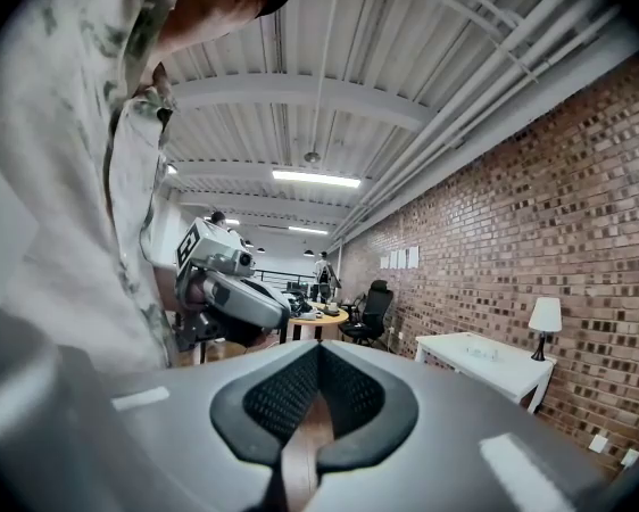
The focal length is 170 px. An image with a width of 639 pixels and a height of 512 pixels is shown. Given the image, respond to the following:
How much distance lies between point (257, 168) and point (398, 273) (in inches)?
116.69

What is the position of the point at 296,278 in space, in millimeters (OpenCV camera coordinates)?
(-720, 685, 5231)

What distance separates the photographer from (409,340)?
6.261ft

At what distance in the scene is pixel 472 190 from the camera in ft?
4.053

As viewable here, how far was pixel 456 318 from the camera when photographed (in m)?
1.292

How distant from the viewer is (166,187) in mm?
3583

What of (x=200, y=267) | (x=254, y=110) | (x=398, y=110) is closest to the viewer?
(x=200, y=267)

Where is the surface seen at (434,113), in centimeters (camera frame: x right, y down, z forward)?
(113.8, -141.4, 120.8)

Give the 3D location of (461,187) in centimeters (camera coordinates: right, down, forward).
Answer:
(142.9, -69.8, 137.6)

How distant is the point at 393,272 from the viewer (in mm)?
2619

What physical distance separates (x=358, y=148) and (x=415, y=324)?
8.145ft

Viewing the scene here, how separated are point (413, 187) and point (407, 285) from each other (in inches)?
55.89

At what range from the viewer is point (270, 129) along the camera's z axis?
1960 mm

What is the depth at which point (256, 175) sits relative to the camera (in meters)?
2.805

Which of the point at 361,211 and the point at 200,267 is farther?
the point at 361,211

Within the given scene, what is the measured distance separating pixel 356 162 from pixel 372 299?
2155mm

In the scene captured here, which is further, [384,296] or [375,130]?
[384,296]

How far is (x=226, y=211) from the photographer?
4.858 m

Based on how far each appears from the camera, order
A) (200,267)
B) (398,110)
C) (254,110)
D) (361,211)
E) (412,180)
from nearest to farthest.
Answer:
1. (200,267)
2. (398,110)
3. (254,110)
4. (412,180)
5. (361,211)

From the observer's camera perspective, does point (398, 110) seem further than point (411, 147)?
No

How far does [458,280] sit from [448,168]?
48.25 inches

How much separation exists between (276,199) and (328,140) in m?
2.535

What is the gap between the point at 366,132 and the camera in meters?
1.862
